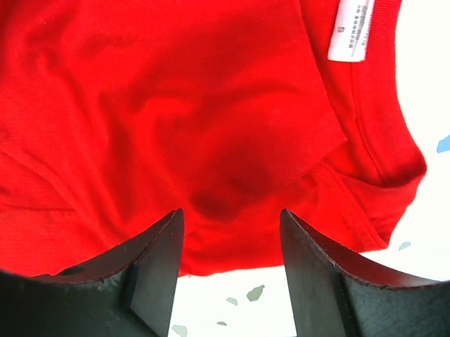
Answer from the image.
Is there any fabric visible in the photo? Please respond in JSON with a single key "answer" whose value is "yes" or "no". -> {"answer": "yes"}
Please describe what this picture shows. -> The picture shows a crumpled red fabric item with a white tag, lying on a white surface with a few coloured marks, with two dark gripper fingers at the lower edge.
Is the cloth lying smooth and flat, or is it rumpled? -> The cloth is rumpled, with visible creases and folds.
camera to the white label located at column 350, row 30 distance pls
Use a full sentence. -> Looking through the camera, the white label located at column 350, row 30 is about 13.0 cm away.
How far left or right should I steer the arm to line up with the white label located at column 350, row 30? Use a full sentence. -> Compared with the fingertips, the white label located at column 350, row 30 sits off to the side by 5.4 cm right.
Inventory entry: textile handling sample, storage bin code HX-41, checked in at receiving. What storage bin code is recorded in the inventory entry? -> The recorded storage bin code is HX-41.
